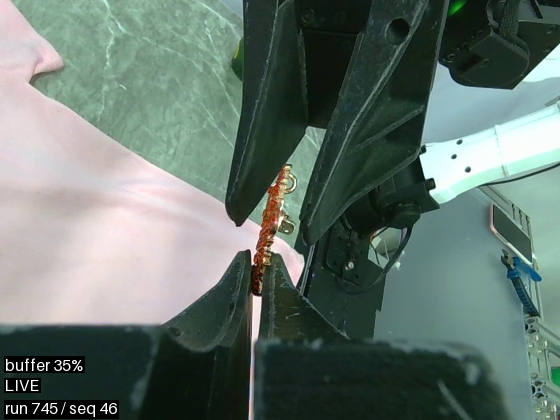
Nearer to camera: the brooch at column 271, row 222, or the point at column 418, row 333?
brooch at column 271, row 222
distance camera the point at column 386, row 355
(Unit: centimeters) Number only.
3.3
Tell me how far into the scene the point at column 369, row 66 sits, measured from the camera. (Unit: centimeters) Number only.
13.6
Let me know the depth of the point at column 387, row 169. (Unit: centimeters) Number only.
17.4
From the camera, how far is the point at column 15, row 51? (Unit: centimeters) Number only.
39.4
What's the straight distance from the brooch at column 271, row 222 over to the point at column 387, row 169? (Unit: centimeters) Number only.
6.8
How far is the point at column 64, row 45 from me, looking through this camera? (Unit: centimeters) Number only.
43.9
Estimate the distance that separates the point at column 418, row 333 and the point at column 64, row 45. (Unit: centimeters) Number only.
59.9
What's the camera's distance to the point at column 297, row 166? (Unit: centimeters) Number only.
57.6
